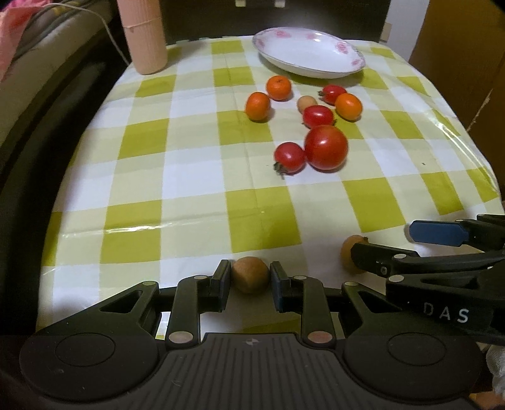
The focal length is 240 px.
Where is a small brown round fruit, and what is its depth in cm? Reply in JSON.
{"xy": [250, 278], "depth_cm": 14.7}
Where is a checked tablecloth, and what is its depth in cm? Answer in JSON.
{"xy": [189, 176], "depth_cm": 21.3}
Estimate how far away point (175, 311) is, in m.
0.076
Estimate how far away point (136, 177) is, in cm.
20.9
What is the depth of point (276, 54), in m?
0.323
